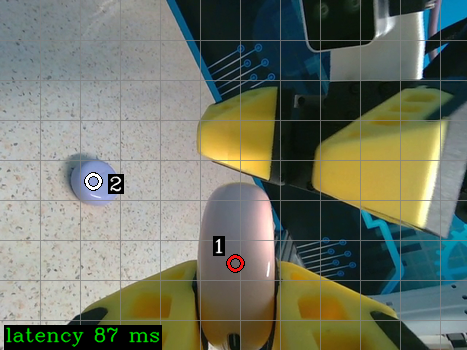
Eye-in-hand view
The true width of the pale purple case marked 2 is 5 cm.
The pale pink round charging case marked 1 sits 7 cm from the camera.
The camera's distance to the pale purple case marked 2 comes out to 28 cm.
